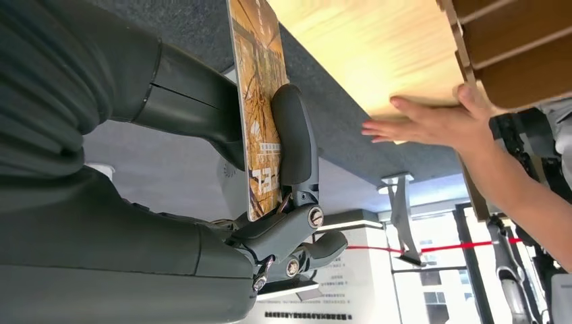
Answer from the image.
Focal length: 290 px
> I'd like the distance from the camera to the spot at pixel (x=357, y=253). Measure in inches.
224.2 inches
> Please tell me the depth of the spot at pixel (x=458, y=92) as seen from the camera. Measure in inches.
15.3 inches
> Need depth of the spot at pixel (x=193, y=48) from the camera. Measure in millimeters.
1319 millimeters
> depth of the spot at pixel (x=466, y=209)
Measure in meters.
5.610 meters
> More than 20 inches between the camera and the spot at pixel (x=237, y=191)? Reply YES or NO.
YES
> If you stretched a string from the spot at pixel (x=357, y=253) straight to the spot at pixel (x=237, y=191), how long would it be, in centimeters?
498.3 centimeters
